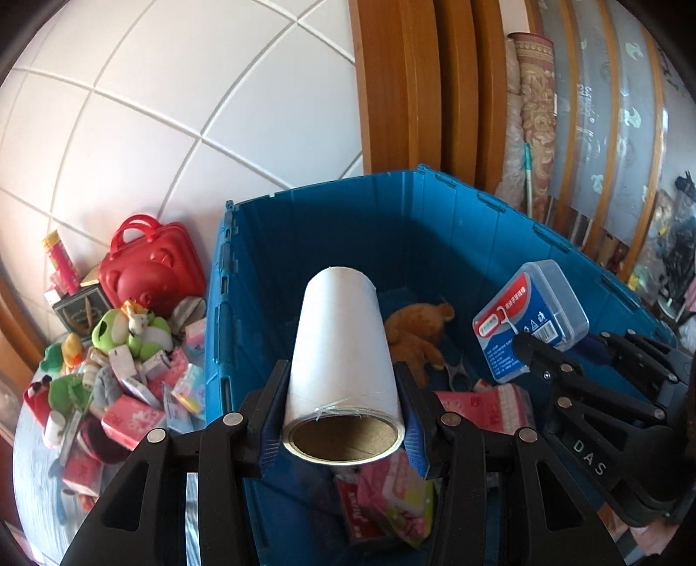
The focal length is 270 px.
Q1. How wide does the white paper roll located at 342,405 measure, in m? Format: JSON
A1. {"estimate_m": 0.041}

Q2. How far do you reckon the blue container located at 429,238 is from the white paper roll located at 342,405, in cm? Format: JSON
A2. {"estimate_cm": 50.5}

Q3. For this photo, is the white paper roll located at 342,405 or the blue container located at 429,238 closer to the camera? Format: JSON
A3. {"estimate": "white paper roll"}

